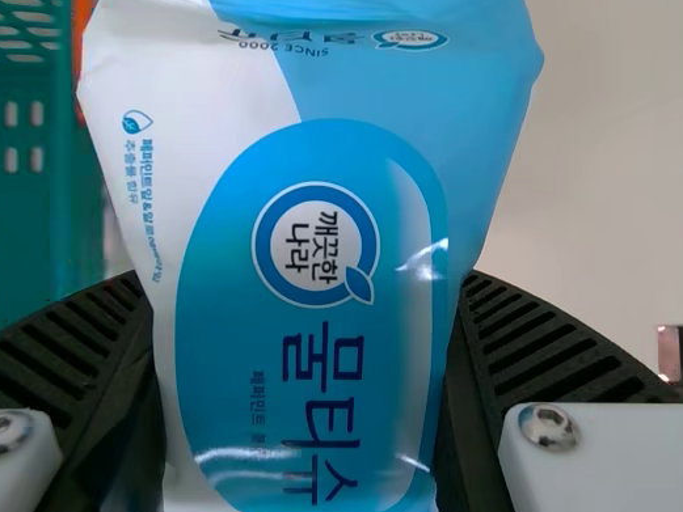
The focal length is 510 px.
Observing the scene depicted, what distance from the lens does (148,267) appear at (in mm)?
90

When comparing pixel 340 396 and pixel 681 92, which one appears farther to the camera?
pixel 681 92

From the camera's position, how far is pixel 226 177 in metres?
0.087

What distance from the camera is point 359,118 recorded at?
87 millimetres

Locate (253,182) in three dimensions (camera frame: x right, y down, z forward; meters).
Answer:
(-0.015, -0.013, 0.087)

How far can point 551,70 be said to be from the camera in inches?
11.75

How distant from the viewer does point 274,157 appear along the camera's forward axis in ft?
0.283

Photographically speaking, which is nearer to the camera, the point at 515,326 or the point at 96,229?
the point at 515,326

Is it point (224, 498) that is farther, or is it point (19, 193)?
point (19, 193)

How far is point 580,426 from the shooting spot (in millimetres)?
66

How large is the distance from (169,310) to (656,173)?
0.312 metres

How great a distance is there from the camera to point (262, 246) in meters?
0.088

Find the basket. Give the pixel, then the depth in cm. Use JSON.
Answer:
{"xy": [3, 174], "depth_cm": 40.5}

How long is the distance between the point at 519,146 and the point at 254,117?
0.803 ft

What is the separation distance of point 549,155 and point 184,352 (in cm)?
26.7

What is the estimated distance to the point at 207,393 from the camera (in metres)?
0.092

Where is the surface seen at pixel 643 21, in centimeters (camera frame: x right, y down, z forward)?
(18.5, -14.4, 30.3)

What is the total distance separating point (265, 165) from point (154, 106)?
0.023m
